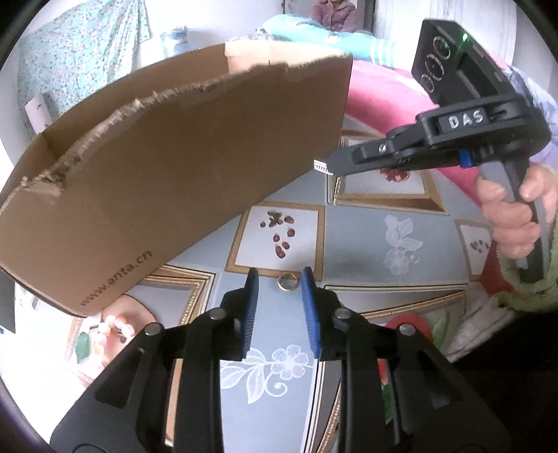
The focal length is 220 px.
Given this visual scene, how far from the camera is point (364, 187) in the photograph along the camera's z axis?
7.60 inches

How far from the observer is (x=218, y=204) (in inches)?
5.69

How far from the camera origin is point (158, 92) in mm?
219

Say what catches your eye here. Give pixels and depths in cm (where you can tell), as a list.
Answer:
- pink bead bracelet (111, 329)
- silver chain (335, 191)
- small gold ring (287, 281)
- brown cardboard box (174, 167): 10.0 cm

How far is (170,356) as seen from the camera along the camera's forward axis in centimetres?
6.2

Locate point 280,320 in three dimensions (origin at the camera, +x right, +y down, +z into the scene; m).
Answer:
(0.000, 0.061, 0.123)

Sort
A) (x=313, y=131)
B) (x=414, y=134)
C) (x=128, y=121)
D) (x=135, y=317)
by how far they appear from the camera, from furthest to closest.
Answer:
(x=313, y=131) > (x=135, y=317) > (x=414, y=134) > (x=128, y=121)

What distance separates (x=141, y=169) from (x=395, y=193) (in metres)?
0.21

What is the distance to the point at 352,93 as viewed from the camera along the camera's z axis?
12.93 inches

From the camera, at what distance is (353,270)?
0.14m

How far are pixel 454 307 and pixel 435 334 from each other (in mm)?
31

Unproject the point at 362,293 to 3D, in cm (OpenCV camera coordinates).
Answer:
(5.5, 4.8, 13.2)

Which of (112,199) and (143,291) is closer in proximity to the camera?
(112,199)

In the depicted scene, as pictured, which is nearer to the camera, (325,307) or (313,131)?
(325,307)

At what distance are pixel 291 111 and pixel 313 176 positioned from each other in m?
0.08

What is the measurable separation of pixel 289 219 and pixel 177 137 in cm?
10.6

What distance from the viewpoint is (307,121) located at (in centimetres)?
14.9

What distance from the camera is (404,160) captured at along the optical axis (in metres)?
0.12
